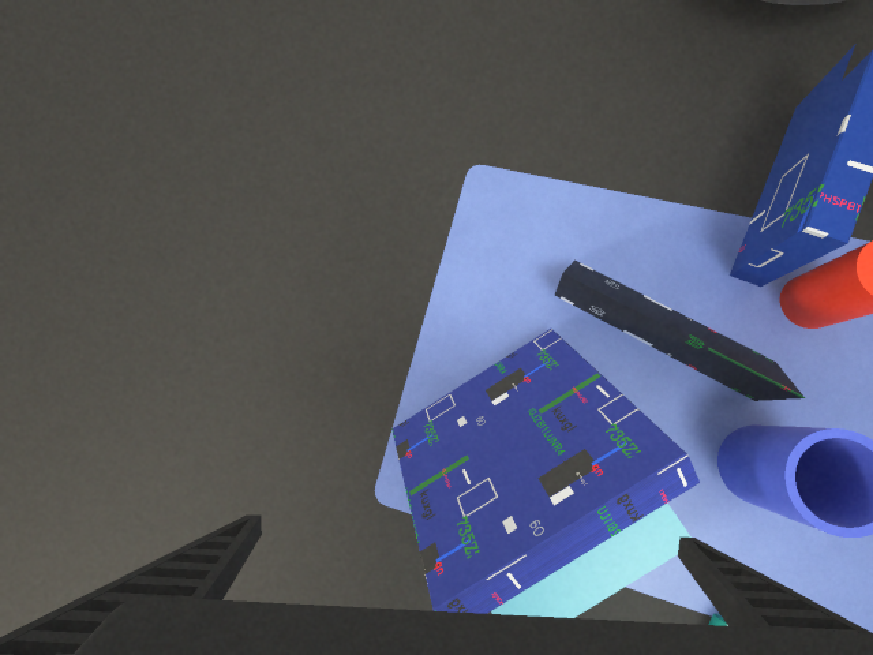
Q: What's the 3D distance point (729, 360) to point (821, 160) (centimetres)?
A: ~9 cm
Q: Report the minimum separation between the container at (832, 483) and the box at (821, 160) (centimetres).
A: ~7 cm
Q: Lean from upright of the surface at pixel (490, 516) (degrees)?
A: ~38°
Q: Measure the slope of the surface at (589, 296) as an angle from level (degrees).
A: ~89°
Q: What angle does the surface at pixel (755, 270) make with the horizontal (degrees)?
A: ~90°
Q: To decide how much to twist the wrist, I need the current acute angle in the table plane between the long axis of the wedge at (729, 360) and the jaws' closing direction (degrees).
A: ~28°
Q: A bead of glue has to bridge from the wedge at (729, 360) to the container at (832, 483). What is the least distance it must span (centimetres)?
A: ~1 cm
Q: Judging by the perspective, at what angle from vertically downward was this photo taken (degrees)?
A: ~13°
